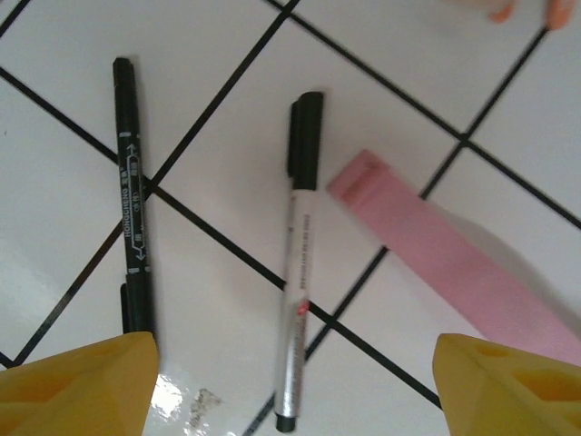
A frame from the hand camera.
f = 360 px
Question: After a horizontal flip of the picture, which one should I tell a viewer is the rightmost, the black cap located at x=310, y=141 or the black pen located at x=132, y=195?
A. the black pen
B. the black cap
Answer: A

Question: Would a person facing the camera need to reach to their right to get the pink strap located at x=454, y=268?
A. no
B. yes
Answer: A

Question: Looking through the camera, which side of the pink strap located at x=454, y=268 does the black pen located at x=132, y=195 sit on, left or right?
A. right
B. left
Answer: B

